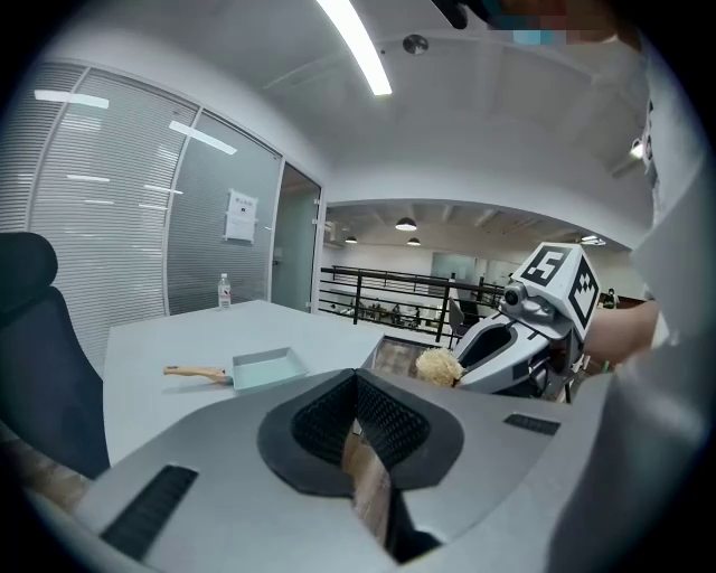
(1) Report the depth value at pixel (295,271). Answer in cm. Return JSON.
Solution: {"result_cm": 232.7}
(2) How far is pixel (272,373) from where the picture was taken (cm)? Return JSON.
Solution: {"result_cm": 40.9}
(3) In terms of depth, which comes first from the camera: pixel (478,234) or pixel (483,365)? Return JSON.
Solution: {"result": "pixel (483,365)"}
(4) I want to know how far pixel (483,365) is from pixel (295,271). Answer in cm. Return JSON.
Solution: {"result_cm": 242.1}
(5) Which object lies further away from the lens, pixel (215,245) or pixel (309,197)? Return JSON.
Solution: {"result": "pixel (309,197)"}
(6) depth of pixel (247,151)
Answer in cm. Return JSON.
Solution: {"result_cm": 117.7}
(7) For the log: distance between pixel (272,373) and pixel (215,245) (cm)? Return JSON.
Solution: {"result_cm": 132.5}
